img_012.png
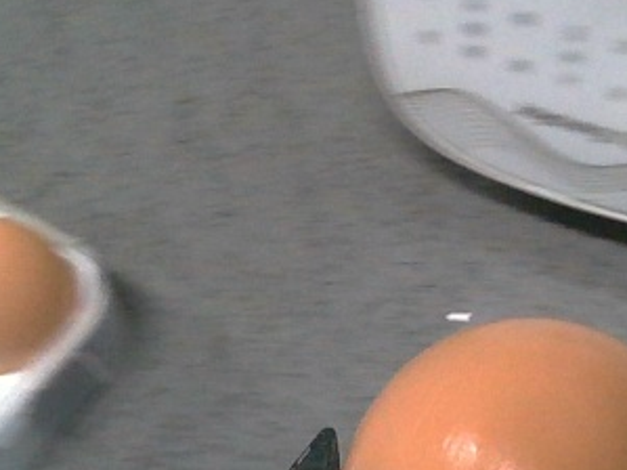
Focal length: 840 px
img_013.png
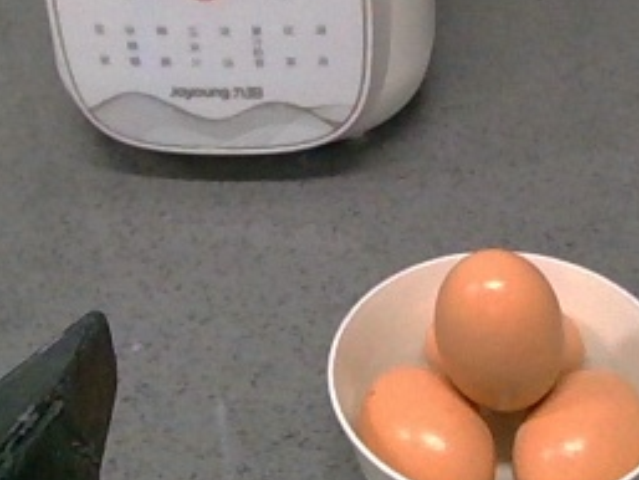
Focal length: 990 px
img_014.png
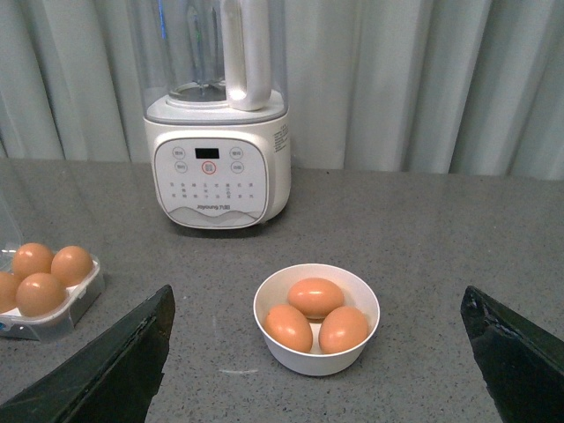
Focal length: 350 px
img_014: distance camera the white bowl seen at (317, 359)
29.4 cm
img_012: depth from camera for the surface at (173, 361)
28.1 cm
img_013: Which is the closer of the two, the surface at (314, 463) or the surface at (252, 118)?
the surface at (314, 463)
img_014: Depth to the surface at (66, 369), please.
6.8 cm
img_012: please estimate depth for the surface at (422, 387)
8.2 cm
